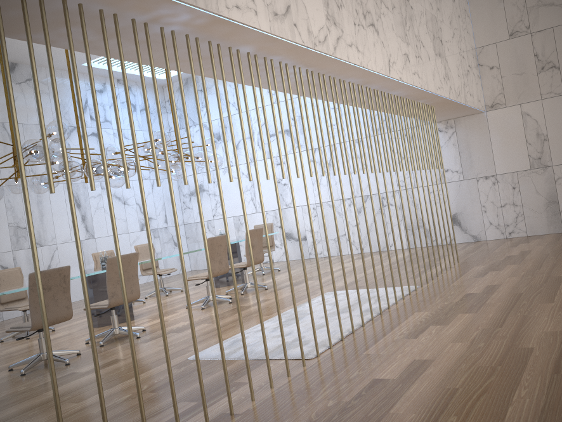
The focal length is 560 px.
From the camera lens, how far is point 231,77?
17.0 feet

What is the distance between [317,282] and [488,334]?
467 centimetres

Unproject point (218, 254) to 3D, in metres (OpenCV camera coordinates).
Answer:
(-0.92, 0.64, 8.26)

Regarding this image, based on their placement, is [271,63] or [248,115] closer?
[248,115]

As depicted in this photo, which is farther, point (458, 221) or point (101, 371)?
point (458, 221)

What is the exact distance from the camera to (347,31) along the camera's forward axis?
5341mm

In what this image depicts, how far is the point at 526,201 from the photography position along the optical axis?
1069cm

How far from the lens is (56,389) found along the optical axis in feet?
8.25

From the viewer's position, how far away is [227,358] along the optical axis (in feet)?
16.3

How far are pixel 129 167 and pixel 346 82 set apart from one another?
3504 mm

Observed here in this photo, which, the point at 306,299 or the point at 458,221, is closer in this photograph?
the point at 306,299

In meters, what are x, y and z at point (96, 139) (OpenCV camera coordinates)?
(-4.22, -1.63, 12.87)

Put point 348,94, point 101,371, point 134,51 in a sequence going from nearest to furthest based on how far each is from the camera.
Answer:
point 134,51, point 101,371, point 348,94

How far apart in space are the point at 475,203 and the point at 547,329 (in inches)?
282

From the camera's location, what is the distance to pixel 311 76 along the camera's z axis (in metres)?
5.19

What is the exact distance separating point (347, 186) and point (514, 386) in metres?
9.39

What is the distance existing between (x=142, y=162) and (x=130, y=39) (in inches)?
416

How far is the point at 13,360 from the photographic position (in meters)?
6.46

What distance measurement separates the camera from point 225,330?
20.6 ft

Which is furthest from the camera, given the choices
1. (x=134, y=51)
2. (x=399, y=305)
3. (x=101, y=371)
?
(x=399, y=305)

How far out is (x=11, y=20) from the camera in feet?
10.2

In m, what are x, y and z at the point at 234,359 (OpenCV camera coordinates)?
(-0.41, 1.29, 4.92)

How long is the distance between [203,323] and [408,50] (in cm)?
422
